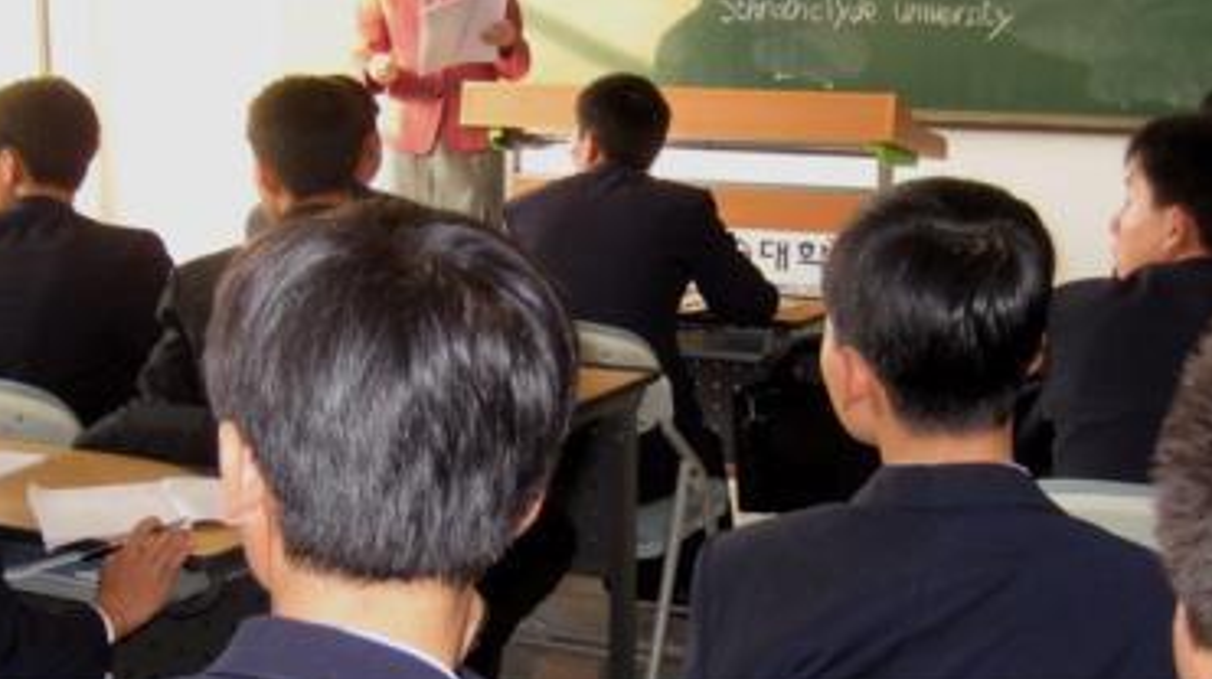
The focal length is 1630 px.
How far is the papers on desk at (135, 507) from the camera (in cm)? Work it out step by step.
Opposite edges: (33, 518), (223, 503)
Real size ≈ 23.4 cm
Size in pixels = √((223 - 33)² + (518 - 503)²) = 191 px
Distance from the camera = focal length × real size / size in pixels = 1630 × 23.4 / 191 = 199.7 cm
